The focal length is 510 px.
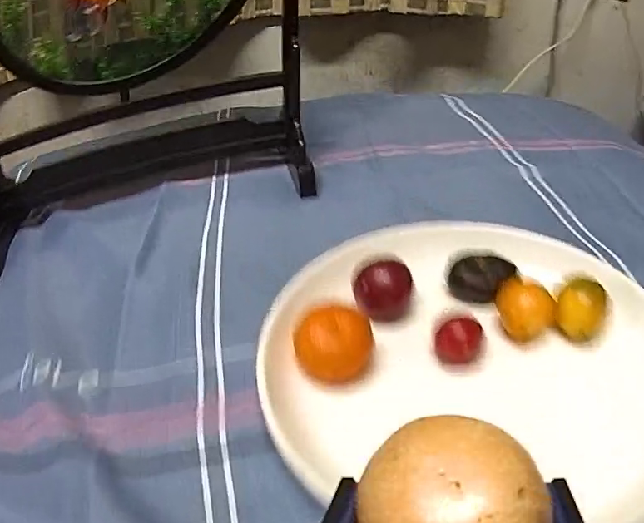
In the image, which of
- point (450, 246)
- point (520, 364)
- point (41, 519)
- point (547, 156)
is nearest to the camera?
point (41, 519)

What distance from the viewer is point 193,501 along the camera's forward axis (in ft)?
0.77

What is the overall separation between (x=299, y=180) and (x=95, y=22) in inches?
10.66

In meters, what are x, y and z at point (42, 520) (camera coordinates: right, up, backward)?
(-0.159, -0.123, -0.218)

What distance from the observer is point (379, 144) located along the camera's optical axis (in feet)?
1.85

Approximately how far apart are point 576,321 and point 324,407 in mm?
161

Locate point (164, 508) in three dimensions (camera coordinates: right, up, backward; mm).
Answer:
(-87, -119, -232)

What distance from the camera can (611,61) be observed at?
1.13 m

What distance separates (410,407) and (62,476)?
201 mm

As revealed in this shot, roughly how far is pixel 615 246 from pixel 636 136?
1125 mm

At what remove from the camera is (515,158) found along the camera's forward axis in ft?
1.68

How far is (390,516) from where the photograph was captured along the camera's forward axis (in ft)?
0.30

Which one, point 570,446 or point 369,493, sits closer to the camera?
point 369,493

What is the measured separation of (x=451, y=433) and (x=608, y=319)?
258 millimetres

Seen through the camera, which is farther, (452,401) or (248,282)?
(248,282)

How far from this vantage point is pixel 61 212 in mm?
513

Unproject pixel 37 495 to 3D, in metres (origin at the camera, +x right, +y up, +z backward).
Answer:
(-0.166, -0.115, -0.231)

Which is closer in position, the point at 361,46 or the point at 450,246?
the point at 450,246

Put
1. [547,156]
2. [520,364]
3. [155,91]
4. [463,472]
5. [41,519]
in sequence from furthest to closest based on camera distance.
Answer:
1. [155,91]
2. [547,156]
3. [520,364]
4. [41,519]
5. [463,472]

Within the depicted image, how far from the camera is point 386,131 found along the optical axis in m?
0.59

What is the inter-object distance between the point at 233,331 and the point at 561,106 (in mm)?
591

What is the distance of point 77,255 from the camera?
0.43 meters

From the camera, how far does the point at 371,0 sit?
38.77 inches
